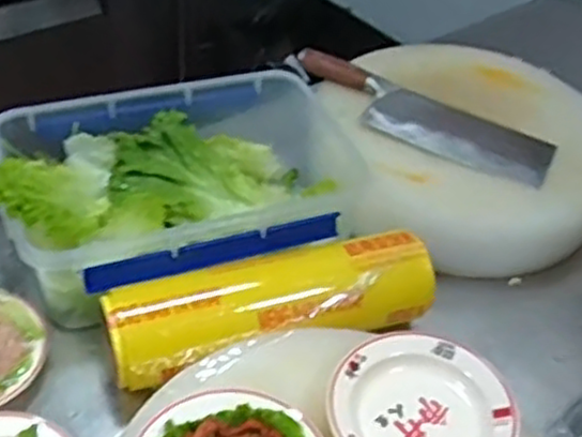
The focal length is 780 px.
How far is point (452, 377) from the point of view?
679 millimetres

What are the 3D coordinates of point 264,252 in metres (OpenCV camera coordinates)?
(-0.026, 0.034, 0.779)

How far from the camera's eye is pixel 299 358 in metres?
0.710

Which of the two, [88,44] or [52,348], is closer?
[52,348]

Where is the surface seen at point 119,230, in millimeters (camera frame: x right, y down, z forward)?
(-170, 13, 772)

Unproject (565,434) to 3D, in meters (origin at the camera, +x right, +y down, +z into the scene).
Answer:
(0.248, 0.195, 0.685)

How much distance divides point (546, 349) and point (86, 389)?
49.3 centimetres

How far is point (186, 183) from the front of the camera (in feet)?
2.807

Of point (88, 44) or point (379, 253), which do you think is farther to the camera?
point (88, 44)

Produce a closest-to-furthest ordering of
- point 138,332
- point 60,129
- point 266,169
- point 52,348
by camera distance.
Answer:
1. point 138,332
2. point 52,348
3. point 60,129
4. point 266,169

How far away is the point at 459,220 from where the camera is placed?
938mm

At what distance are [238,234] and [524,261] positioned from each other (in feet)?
1.262

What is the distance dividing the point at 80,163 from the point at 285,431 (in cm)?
40.7

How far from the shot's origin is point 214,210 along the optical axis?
0.861 m

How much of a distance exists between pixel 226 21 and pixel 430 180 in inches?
46.23

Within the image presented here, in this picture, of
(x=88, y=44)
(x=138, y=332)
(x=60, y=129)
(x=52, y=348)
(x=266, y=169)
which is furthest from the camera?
(x=88, y=44)

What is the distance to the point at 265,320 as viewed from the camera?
0.723m

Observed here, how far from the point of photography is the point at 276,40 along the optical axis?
2.077 meters

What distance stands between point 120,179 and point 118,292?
164 mm

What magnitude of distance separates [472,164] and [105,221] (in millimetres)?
453

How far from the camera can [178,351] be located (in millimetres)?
692

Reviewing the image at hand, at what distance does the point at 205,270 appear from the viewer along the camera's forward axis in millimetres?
744

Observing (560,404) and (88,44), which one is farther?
(88,44)
